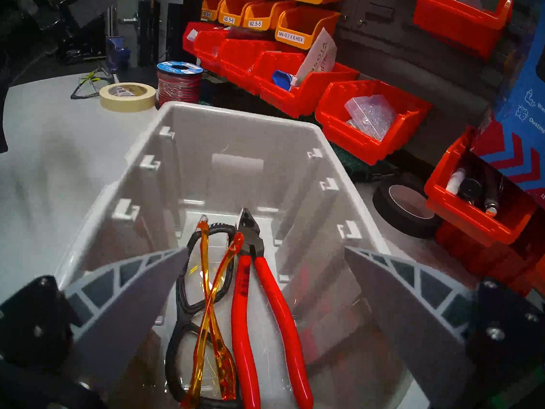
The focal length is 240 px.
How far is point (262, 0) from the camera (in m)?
0.479
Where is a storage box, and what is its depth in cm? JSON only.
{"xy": [213, 161], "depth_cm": 21.2}
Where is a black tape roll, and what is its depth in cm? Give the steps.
Position in the image: (398, 199)
Opposite edges: (377, 187), (438, 227)
Apparent size = sqrt((438 - 377)^2 + (227 - 187)^2) = 73 px
True size: about 10.7 cm
Depth = focal length * true size / apparent size = 240 * 10.7 / 73 = 35.2 cm
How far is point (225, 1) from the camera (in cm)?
52.0
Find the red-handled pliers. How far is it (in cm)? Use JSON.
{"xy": [246, 375], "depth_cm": 13.3}
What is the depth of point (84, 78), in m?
0.510
